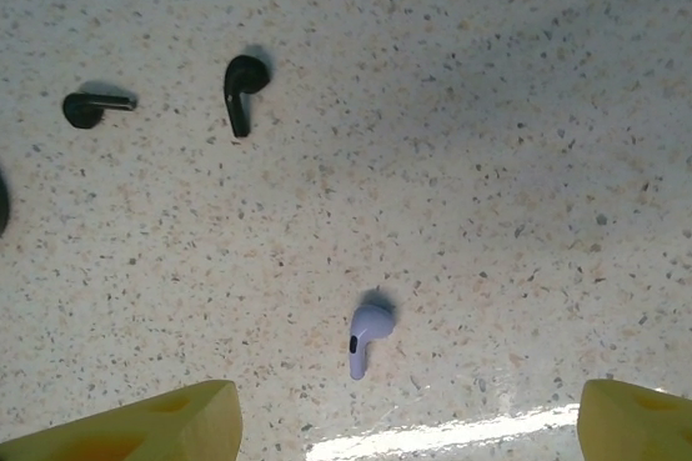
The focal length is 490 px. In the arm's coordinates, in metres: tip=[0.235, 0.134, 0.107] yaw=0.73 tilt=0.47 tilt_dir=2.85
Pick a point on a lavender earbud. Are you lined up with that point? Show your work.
Lavender earbud: pixel (372, 324)
Where the gripper would land: (472, 297)
Gap right in the image: about -0.036 m
Gap up in the image: about -0.009 m
Image right, in the arm's axes = (cos(yaw), sin(yaw)) = (cos(0.73), sin(0.73)) = (0.745, 0.667)
Image up, in the arm's axes = (-sin(yaw), cos(yaw)) = (-0.667, 0.745)
Move = gap right * image right + gap up * image up = -0.036 * (0.745, 0.667) + (-0.009) * (-0.667, 0.745) = (-0.021, -0.031) m
New position = tip + move = (0.235, 0.134) + (-0.021, -0.031) = (0.214, 0.103) m
Distance to move = sqrt((-0.021)^2 + (-0.031)^2) = 0.037 m
Lined up (within 0.02 m)? 0.037 >= 0.02, so no
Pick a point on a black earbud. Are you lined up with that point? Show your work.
Black earbud: pixel (247, 74)
Where the gripper would land: (472, 297)
Gap right in the image: about -0.086 m
Gap up in the image: about 0.087 m
Image right, in the arm's axes = (cos(yaw), sin(yaw)) = (cos(0.73), sin(0.73)) = (0.745, 0.667)
Image up, in the arm's axes = (-sin(yaw), cos(yaw)) = (-0.667, 0.745)
Move = gap right * image right + gap up * image up = -0.086 * (0.745, 0.667) + 0.087 * (-0.667, 0.745) = (-0.122, 0.007) m
New position = tip + move = (0.235, 0.134) + (-0.122, 0.007) = (0.113, 0.141) m
Distance to move = sqrt((-0.122)^2 + 0.007^2) = 0.122 m
Lined up (within 0.02 m)? 0.122 >= 0.02, so no
